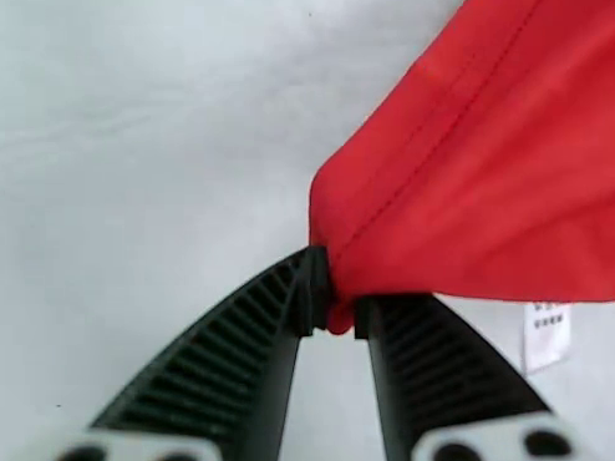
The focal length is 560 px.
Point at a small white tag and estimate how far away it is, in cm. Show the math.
Position in the image: (547, 322)
Edges: (523, 338), (570, 338)
Size in the image = 570 - 523 = 47 px
Real size ≈ 1.6 cm
Depth = focal length × real size / size in the image = 560 × 1.6 / 47 = 19.1 cm
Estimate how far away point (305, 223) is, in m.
0.218
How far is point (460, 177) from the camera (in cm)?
13.4
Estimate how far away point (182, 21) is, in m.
0.217
